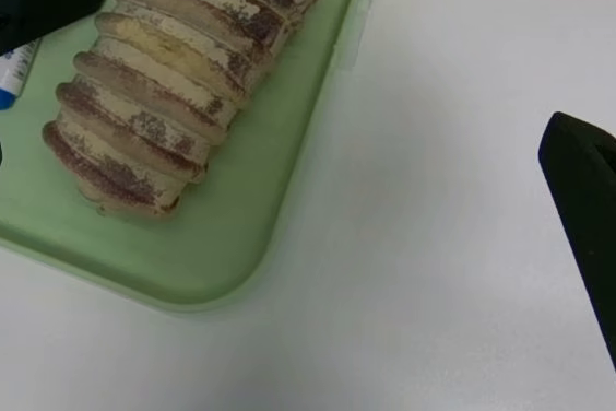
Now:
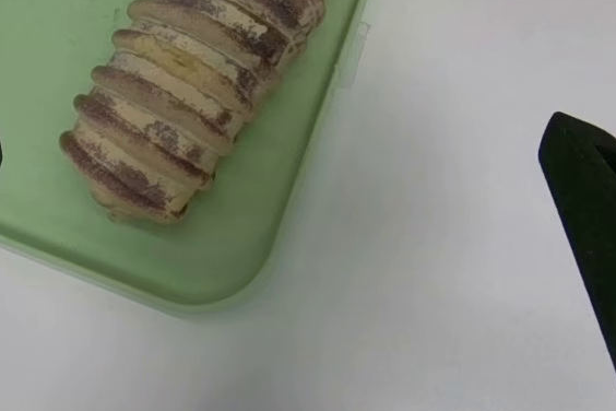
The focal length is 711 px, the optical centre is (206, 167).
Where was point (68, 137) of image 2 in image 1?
[50, 128]
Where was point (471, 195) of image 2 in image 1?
[480, 181]
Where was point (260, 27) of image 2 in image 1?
[252, 7]
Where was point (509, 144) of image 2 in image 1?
[518, 130]
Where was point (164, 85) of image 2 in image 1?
[150, 74]
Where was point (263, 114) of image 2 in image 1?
[259, 99]
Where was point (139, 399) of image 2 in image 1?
[135, 401]
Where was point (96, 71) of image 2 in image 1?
[79, 58]
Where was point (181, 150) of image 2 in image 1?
[169, 142]
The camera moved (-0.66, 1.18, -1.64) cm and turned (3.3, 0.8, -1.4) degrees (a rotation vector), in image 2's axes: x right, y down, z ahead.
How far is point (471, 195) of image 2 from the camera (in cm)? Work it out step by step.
Same point in image 1: (480, 181)
Lens distortion: small
Corrected for the turn = (480, 181) rotated by (-3.3, -0.8, 1.4) degrees = (469, 228)
Parallax in y = 228 − 195 = 33 px
Pixels from centre = 228 − 167 = 61 px
Depth = (focal length × move down − pixels from centre × move ahead) ÷ parallax = (711 × 1.18 − 61 × (-1.64)) ÷ 33 = (838.98 − (-100.04)) ÷ 33 = 939.02 ÷ 33 = 28.5 cm
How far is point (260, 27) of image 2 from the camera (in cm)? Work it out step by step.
Same point in image 1: (252, 7)
Lens distortion: small
Corrected for the turn = (252, 7) rotated by (-3.3, -0.8, 1.4) degrees = (245, 51)
Parallax in y = 51 − 27 = 24 px
Pixels from centre = 51 − 167 = -116 px
Depth = (focal length × move down − pixels from centre × move ahead) ÷ parallax = (711 × 1.18 − (-116) × (-1.64)) ÷ 24 = (838.98 − 190.24) ÷ 24 = 648.74 ÷ 24 = 27.0 cm
